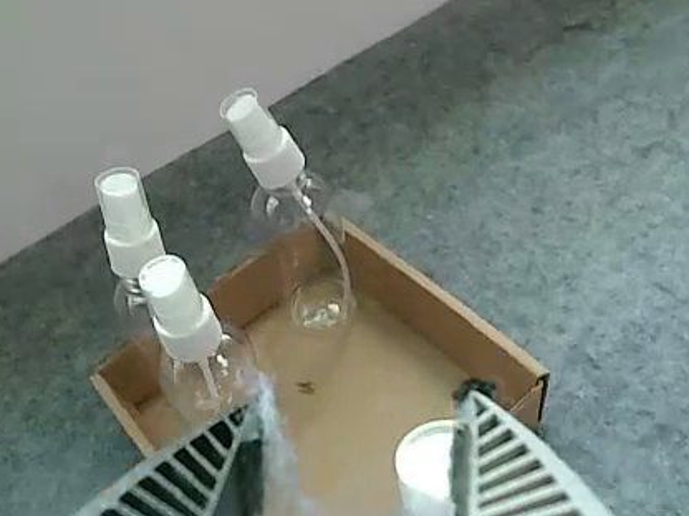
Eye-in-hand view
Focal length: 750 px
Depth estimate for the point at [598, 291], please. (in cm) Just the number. 39.0
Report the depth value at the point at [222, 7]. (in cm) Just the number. 47.6
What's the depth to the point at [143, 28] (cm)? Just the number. 45.1
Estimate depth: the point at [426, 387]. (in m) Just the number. 0.365
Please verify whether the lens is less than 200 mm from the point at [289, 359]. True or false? false
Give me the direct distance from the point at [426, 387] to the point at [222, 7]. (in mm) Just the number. 273
